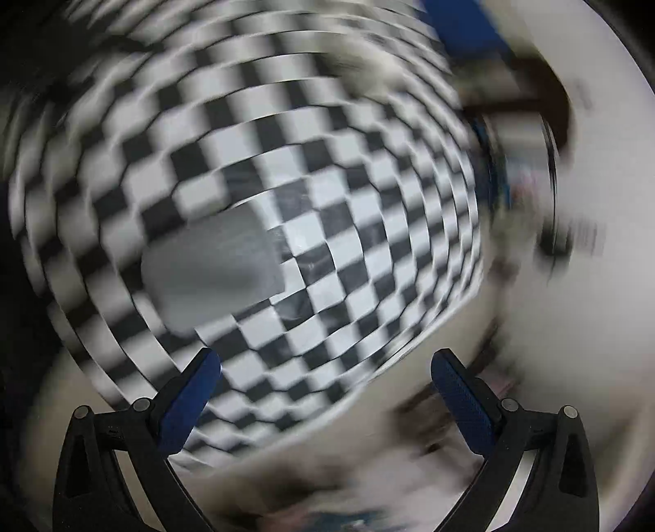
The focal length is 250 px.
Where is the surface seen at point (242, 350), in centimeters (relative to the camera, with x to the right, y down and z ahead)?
(-9.9, 8.6, 28.0)

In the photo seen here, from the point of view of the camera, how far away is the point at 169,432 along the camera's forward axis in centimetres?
6.2

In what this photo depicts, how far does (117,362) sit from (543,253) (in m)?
2.05

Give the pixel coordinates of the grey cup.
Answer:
(213, 270)

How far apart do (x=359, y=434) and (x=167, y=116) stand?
2.14 metres

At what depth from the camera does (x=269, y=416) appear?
31.9 centimetres

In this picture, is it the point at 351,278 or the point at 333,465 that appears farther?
the point at 333,465

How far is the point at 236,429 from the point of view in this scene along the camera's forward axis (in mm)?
299

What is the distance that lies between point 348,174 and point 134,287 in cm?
27.3

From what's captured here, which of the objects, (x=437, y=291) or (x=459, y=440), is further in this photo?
(x=459, y=440)

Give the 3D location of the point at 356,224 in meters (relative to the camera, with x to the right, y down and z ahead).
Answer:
(0.038, -0.065, 0.312)

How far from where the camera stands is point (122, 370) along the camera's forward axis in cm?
20.7

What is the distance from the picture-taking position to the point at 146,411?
0.06 meters

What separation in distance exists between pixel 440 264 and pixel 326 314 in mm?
233

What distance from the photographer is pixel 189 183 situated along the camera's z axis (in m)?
0.21

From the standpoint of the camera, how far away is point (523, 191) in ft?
4.23

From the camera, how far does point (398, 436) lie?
1.98m

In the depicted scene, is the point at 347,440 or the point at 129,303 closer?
the point at 129,303
